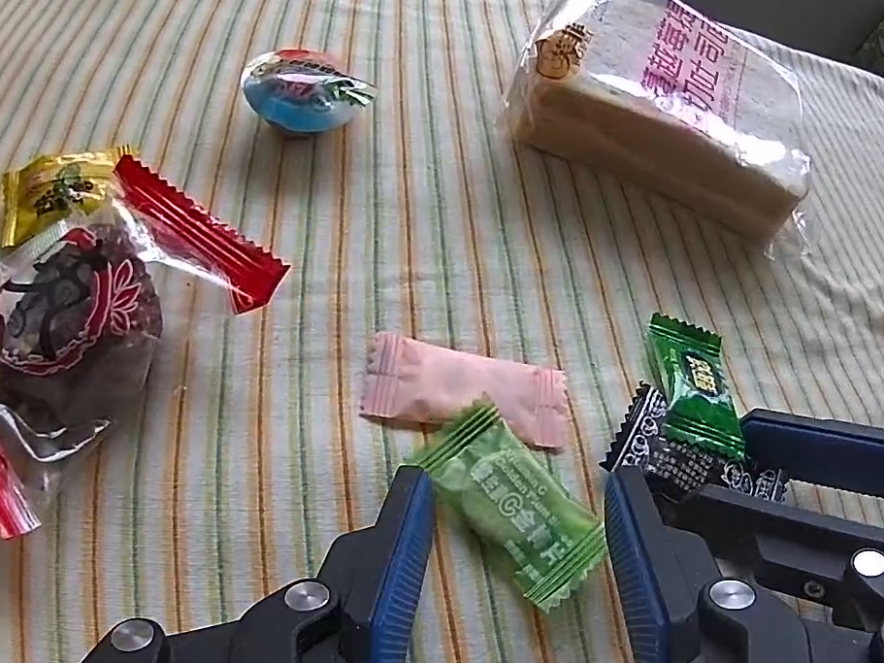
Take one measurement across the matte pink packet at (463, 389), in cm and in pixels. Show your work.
Physical span: about 4.9 cm
Endpoints: (367, 372), (569, 409)
Apparent span = sqrt((569 - 367)^2 + (409 - 372)^2) = 205 px
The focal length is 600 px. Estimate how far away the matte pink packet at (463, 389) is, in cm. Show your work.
Distance = focal length * physical span / apparent span = 600 * 4.9 / 205 = 14.3 cm
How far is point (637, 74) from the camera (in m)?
0.180
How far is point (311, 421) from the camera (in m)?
0.126
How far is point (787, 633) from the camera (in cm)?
6.8
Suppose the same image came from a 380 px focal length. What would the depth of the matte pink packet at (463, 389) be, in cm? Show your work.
Distance = focal length * physical span / apparent span = 380 * 4.9 / 205 = 9.1 cm
